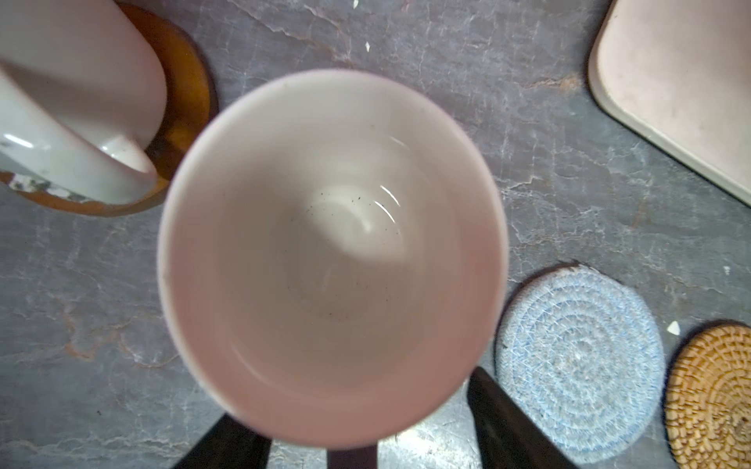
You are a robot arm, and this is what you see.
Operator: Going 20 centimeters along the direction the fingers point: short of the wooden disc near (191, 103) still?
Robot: no
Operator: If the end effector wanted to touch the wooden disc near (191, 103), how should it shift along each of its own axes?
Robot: 0.096 meters to the left / 0.082 meters up / 0.096 meters forward
